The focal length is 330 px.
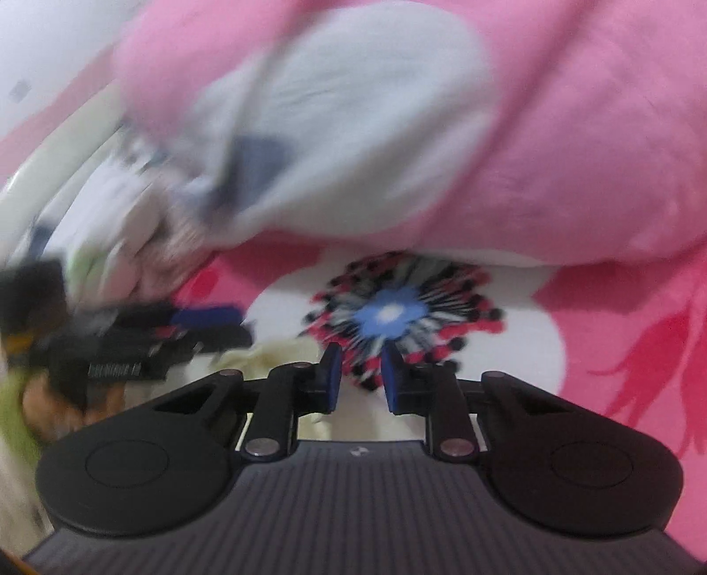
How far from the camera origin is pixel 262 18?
12.1 cm

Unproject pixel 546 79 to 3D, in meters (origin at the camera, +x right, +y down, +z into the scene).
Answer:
(0.069, -0.072, 0.092)

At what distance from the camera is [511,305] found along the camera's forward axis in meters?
0.179

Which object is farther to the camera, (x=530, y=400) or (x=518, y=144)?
(x=518, y=144)

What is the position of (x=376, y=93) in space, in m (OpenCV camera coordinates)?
(0.007, -0.071, 0.116)

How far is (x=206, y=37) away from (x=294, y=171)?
0.334 ft

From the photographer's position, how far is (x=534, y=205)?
121 mm

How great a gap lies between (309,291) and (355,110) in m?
0.163

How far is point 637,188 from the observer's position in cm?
9.5

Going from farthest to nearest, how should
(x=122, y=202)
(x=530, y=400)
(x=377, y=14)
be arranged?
(x=122, y=202)
(x=377, y=14)
(x=530, y=400)

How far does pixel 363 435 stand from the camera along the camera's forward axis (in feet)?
0.551

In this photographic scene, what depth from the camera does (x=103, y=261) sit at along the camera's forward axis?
0.928 feet

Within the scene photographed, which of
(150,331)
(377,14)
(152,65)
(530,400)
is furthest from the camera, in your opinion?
(150,331)

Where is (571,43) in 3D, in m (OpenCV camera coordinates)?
(0.079, -0.087, 0.081)

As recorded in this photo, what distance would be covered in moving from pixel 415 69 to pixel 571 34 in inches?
2.59

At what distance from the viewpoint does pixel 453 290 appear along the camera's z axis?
0.203 meters

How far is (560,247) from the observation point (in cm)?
13.5

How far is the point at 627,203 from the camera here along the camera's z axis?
3.99 inches

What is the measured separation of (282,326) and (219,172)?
0.409 feet

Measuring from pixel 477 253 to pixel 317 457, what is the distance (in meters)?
0.137

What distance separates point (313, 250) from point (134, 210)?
0.215 metres

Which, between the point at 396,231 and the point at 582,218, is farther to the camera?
the point at 396,231

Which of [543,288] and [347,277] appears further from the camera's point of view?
[347,277]
